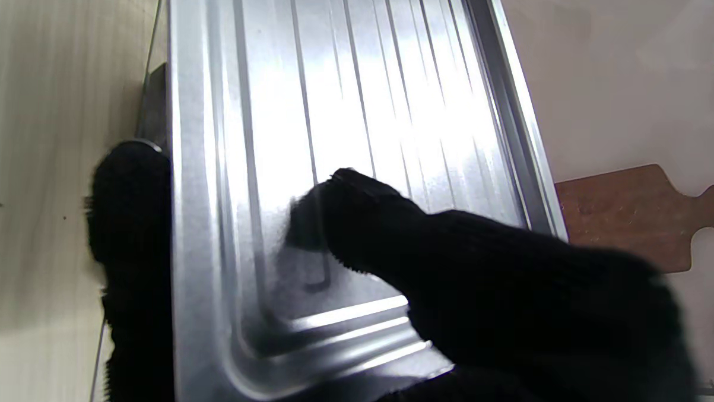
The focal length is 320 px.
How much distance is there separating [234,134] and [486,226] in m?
0.084

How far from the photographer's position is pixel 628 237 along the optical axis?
1.502 ft

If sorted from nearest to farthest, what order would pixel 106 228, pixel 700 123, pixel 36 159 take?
pixel 106 228 → pixel 36 159 → pixel 700 123

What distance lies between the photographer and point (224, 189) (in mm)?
100

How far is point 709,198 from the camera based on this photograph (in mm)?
428

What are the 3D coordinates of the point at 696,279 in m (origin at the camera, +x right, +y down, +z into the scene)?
(0.443, 0.103, 0.427)

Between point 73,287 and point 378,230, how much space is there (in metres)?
0.137

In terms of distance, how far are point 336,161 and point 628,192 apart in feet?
1.678

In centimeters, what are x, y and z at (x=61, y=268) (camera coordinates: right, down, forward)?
(-12.3, 2.8, 13.0)

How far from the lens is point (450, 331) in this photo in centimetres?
6.8

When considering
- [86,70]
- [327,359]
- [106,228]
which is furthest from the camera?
[86,70]

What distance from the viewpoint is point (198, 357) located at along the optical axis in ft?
0.255

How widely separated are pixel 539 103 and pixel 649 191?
0.647 feet

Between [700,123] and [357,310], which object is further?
[700,123]

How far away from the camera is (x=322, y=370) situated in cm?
10.1

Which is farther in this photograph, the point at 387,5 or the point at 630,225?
the point at 630,225

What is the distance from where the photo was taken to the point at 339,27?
0.506 ft

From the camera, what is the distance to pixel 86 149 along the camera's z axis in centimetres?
14.8

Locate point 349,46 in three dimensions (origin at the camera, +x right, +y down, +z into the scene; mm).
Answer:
(-4, -75, 156)

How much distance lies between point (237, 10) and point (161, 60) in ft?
0.355

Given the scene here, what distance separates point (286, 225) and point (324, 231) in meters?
0.014

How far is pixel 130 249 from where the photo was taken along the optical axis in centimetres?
7.5
